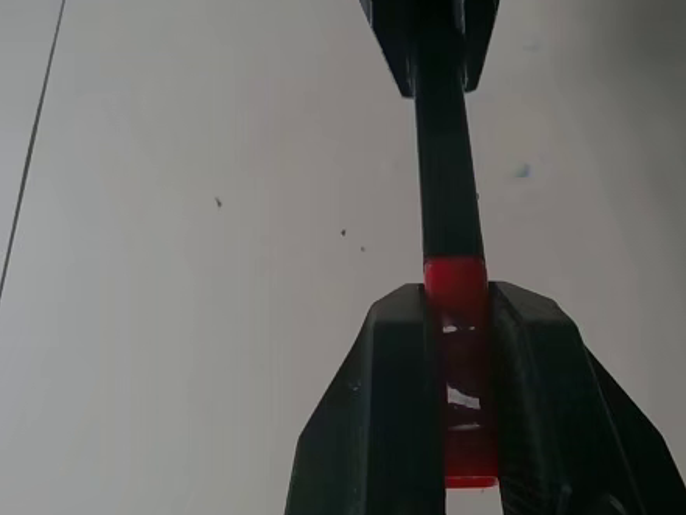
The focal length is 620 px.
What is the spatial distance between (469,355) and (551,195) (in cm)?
7.0

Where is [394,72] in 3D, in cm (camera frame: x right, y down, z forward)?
(1.0, -3.7, 12.2)

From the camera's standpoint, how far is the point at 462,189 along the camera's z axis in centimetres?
10.0

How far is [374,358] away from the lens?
0.235ft

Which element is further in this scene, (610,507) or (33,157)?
(33,157)

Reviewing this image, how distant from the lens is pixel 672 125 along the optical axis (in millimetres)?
135

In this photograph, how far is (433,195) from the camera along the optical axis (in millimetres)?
100

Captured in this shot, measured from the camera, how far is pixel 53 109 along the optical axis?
26.8 centimetres

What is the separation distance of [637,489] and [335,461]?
0.099ft

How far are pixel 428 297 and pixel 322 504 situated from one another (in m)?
0.038

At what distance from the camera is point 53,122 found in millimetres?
264

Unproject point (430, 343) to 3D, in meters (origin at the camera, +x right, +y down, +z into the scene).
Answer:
(0.011, 0.010, 0.074)

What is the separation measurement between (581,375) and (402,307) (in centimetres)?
2.6

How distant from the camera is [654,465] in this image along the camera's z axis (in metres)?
0.061

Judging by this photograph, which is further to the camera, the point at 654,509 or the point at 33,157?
the point at 33,157

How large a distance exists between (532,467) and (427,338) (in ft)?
0.062

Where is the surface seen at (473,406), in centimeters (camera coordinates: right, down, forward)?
(1.8, 2.1, 8.4)

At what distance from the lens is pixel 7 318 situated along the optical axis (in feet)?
0.749

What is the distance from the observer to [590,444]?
0.200 feet
